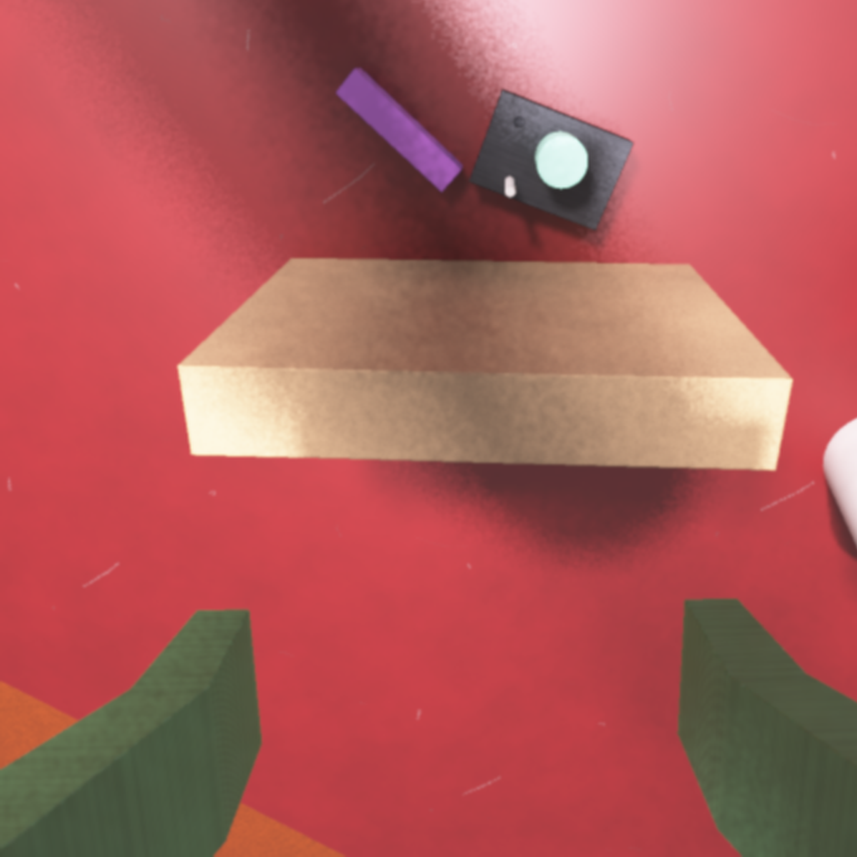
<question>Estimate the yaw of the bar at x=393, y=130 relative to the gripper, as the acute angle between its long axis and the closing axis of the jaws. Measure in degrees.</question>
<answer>43</answer>
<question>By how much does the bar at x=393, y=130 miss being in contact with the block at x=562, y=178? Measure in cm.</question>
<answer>0.6</answer>
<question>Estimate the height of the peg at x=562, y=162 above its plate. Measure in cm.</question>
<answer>2.2</answer>
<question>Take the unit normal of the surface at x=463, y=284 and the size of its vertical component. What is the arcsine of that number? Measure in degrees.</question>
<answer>0</answer>
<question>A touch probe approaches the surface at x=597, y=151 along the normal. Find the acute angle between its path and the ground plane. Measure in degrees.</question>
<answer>90</answer>
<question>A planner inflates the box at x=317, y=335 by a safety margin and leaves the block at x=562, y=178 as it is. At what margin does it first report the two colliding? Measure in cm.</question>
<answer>2.1</answer>
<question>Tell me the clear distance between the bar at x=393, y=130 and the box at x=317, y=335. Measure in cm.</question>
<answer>3.9</answer>
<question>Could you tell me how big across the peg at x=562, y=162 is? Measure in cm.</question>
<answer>2.2</answer>
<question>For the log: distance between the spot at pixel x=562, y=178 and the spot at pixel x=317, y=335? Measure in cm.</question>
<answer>13.6</answer>
